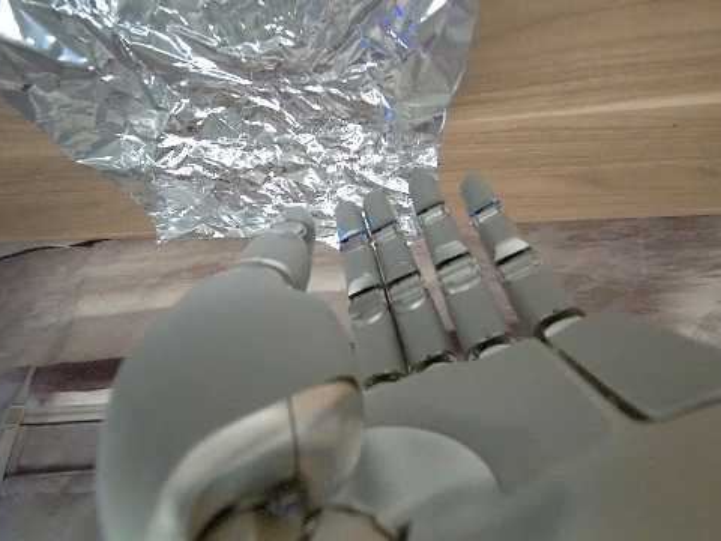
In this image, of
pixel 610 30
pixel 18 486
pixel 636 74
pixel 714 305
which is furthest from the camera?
pixel 18 486

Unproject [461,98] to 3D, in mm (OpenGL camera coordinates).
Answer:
(73, 113, -240)

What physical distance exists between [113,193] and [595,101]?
47.6cm

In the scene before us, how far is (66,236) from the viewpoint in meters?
0.516

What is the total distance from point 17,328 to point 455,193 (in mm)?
643

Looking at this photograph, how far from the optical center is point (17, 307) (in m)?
0.529

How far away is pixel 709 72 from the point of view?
208 mm

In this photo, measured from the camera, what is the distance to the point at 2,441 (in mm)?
451

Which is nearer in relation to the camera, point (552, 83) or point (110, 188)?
point (552, 83)

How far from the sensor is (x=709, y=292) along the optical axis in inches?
12.72

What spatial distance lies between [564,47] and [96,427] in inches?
23.16

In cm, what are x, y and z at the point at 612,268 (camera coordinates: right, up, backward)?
(27.6, 0.2, -35.2)

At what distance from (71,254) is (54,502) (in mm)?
311

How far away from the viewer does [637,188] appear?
0.324 meters

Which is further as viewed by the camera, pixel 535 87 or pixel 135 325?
pixel 135 325

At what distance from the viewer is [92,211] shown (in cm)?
44.0

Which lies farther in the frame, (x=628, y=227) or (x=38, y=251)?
(x=38, y=251)

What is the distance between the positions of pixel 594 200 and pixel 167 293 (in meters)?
0.535

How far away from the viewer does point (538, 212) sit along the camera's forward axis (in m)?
0.377

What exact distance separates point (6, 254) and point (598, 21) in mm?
816

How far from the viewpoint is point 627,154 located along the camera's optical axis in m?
0.281

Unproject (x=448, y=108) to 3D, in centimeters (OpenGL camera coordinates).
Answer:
(6.6, 11.1, -25.0)

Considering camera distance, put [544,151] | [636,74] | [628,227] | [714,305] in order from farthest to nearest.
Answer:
[628,227] → [714,305] → [544,151] → [636,74]
